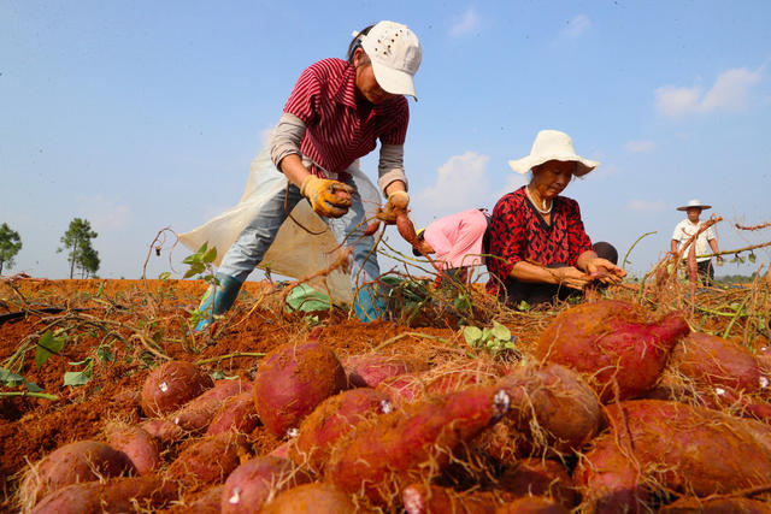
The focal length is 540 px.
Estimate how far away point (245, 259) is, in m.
1.86
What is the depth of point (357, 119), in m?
1.82
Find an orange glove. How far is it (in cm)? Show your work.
Pixel: (327, 196)
Endpoints: (302, 183), (349, 206)
Span in the image = √((349 - 302)² + (206 - 183)²) = 52 px
Actual span ≈ 14.9 cm
Distance = focal length × actual span / span in the image = 540 × 14.9 / 52 = 154.7 cm
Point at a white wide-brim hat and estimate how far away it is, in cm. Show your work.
Pixel: (553, 152)
Endpoints: (510, 160), (599, 163)
Span in the image = √((599 - 510)² + (163 - 160)²) = 89 px
Actual span ≈ 32.3 cm
Distance = focal length × actual span / span in the image = 540 × 32.3 / 89 = 196.0 cm
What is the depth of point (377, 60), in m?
1.65
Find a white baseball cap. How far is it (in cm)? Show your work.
Pixel: (393, 55)
Endpoints: (380, 22), (416, 99)
Span in the image = √((416 - 380)² + (99 - 22)²) = 85 px
Actual span ≈ 26.0 cm
Distance = focal length × actual span / span in the image = 540 × 26.0 / 85 = 165.2 cm
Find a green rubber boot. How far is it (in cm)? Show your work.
Pixel: (217, 300)
Endpoints: (195, 330), (233, 278)
Span in the image = √((233 - 195)² + (330 - 278)²) = 64 px
Actual span ≈ 21.3 cm
Distance = focal length × actual span / span in the image = 540 × 21.3 / 64 = 179.7 cm
